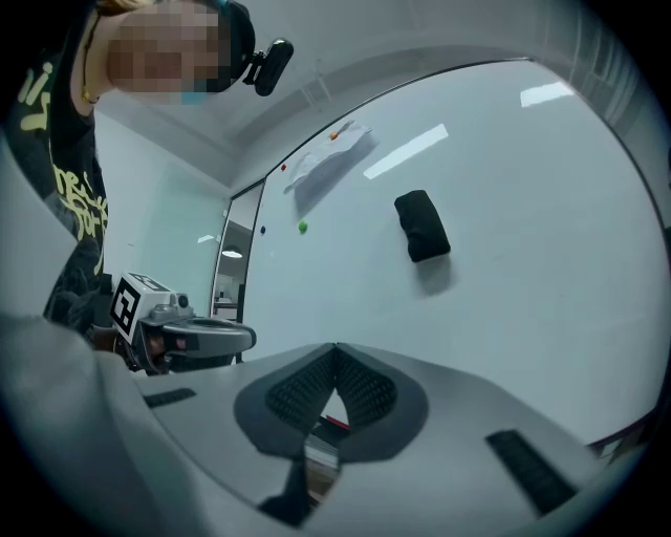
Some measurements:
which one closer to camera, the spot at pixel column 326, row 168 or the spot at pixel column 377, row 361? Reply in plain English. The nearer one is the spot at pixel column 377, row 361.
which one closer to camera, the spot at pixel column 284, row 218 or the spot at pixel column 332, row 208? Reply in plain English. The nearer one is the spot at pixel column 332, row 208.
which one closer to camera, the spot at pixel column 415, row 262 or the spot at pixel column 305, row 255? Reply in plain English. The nearer one is the spot at pixel column 415, row 262.
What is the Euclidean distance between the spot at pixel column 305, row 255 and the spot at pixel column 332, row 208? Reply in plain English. 5.3 inches or so.
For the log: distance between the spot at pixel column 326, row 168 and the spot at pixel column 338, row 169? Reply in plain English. It comes to 2.0 inches.
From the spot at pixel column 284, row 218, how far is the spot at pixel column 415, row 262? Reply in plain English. They're about 16.8 inches apart.
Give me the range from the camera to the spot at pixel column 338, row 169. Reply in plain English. Its depth is about 15.2 inches.
